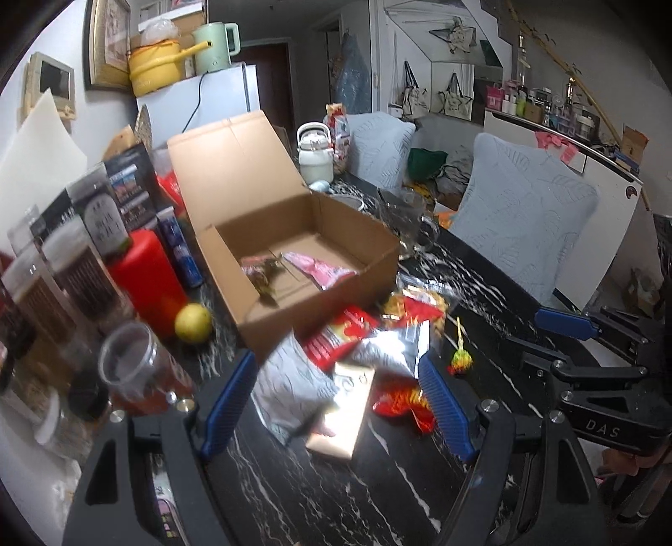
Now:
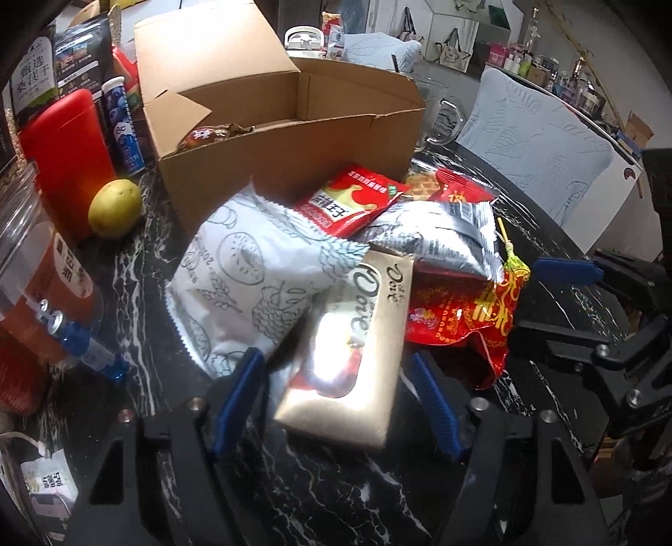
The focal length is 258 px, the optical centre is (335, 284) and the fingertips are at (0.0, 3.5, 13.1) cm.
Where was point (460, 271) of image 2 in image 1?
[402, 375]
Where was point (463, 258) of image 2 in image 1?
[403, 367]
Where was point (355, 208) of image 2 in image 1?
[346, 340]
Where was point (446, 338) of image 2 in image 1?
[396, 410]
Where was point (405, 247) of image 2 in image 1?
[371, 363]
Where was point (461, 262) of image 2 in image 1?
[402, 369]
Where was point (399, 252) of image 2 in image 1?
[369, 365]
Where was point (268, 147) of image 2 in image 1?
[296, 310]
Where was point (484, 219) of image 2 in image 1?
[421, 337]
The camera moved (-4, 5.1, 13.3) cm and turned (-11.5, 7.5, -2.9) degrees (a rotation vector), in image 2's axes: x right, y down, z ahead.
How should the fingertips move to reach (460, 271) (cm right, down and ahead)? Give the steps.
Match in image 1: (402, 375)
Lens distortion: small
With the camera's turn undone = (402, 375) rotated by (11.5, -7.5, 2.9) degrees = (361, 321)
Disparity in x = 361 - 460 = -99 px
Pixels from centre = 361 - 335 = 26 px
Depth = (focal length * move right - pixels from centre * move ahead) / disparity = (258 * (-4) - 26 * 13.3) / (-99) = (-1032 - 345.8) / (-99) = -1377.8 / (-99) = 13.9 cm
Right of the camera ~ 7.4 cm
Down from the camera ~ -0.7 cm
From the fingertips = (right, down, depth) - fingertips = (7.4, -0.7, 13.9) - (0.0, 3.5, 13.1) = (7.4, -4.2, 0.8) cm
Would the fingertips close on that exact spot? no
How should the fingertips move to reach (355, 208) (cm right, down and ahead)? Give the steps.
Match in image 1: (346, 340)
Lens distortion: small
With the camera's turn undone = (346, 340) rotated by (11.5, -7.5, 2.9) degrees = (311, 287)
Disparity in y = 287 - 208 = 79 px
Pixels from centre = 287 - 284 = 3 px
Depth = (focal length * move down - pixels from centre * move ahead) / disparity = (258 * 5.1 - 3 * 13.3) / 79 = (1315.8 - 39.9) / 79 = 1275.9 / 79 = 16.2 cm
Right of the camera ~ 1.4 cm
Down from the camera ~ -4.9 cm
From the fingertips = (right, down, depth) - fingertips = (1.4, -4.9, 16.2) - (0.0, 3.5, 13.1) = (1.4, -8.4, 3.1) cm
Would the fingertips close on that exact spot? no
